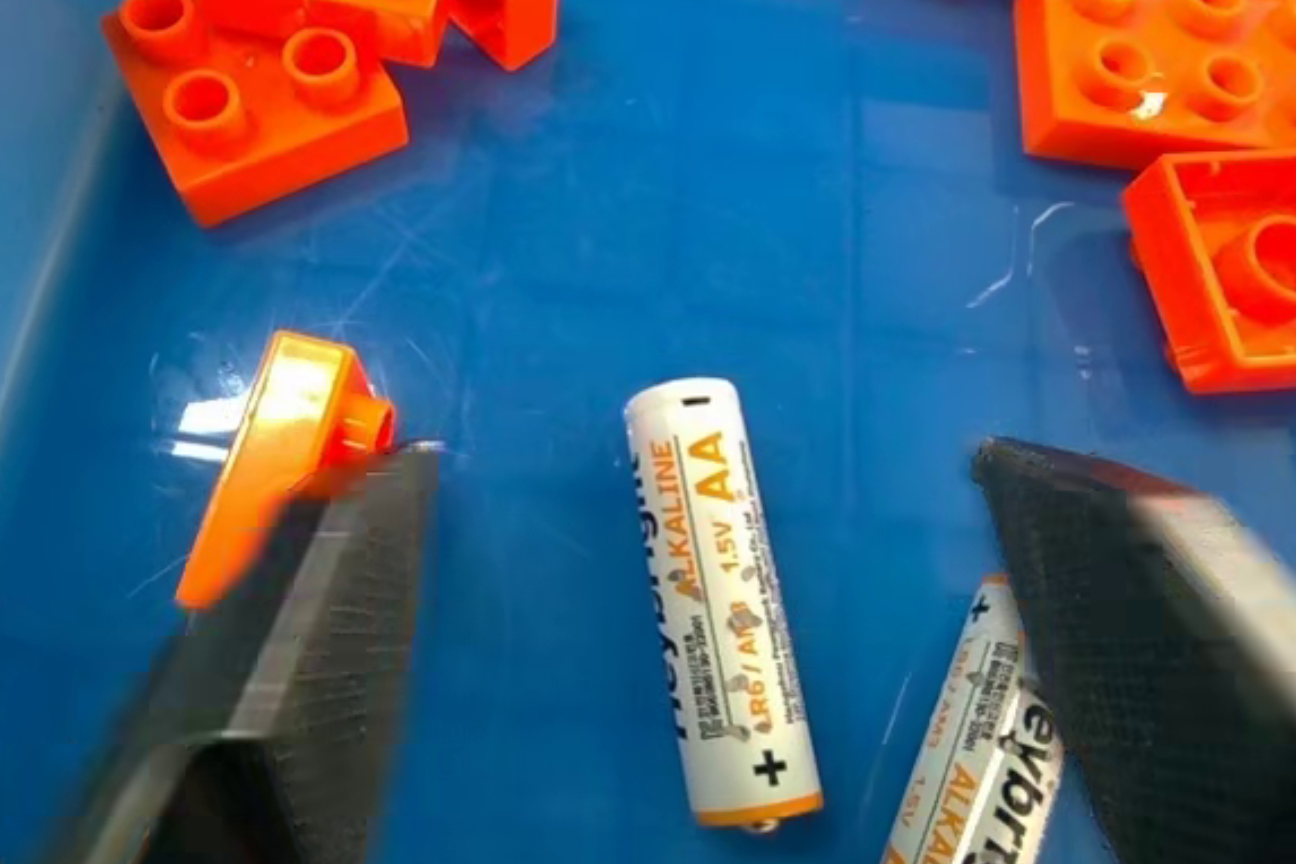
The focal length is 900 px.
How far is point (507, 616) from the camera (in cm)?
11.1
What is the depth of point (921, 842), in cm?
9.8
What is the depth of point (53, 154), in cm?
11.9
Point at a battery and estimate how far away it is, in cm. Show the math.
Pixel: (720, 595)
Edges: (658, 618), (778, 594)
Apparent size = √((778 − 658)² + (618 − 594)²) = 122 px
Actual size ≈ 1.4 cm
Depth = focal length × actual size / apparent size = 900 × 1.4 / 122 = 10.3 cm
